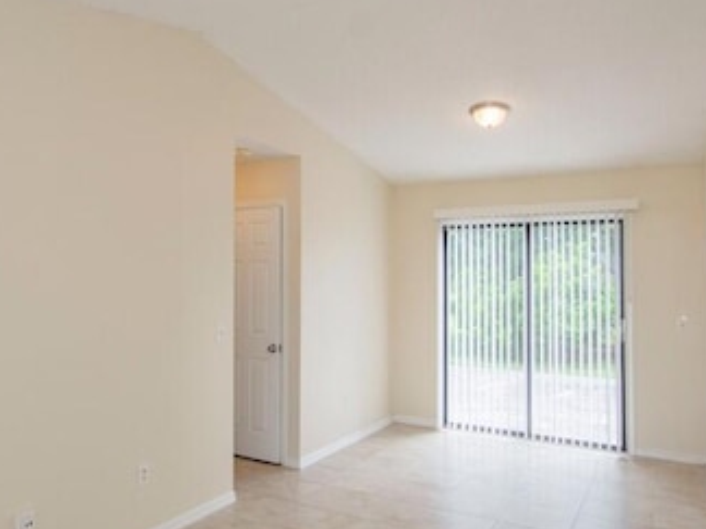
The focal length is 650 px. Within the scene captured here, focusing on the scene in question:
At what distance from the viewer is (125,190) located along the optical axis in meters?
3.43

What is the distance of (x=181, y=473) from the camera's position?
3.85 m

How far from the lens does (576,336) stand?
5851mm

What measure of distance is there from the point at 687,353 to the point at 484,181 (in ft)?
7.24

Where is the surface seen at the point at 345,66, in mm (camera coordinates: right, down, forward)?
(-57, -1269, 4096)

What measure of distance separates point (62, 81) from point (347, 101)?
210 centimetres

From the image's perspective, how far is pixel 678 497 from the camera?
457 centimetres

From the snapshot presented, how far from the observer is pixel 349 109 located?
4.78 m

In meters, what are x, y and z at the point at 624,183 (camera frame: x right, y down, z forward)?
(2.29, -0.70, 5.63)

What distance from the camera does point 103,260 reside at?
10.8 ft

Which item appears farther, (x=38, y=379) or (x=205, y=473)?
(x=205, y=473)

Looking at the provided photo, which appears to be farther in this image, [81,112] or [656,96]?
[656,96]

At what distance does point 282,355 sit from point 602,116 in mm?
2913

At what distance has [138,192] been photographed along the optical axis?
3.51 m

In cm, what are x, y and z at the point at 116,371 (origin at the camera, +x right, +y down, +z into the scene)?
(-126, 56, 341)

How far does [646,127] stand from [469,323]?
7.93 feet

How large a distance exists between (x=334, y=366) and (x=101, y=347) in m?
2.53

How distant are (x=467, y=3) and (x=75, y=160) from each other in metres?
2.13

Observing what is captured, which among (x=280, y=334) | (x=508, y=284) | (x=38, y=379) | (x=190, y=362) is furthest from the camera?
(x=508, y=284)

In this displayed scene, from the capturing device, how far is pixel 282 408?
5.13 meters

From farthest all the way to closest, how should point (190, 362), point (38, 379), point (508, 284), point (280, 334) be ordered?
point (508, 284)
point (280, 334)
point (190, 362)
point (38, 379)

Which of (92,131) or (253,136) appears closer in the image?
(92,131)

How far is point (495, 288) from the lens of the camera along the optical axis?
617 centimetres
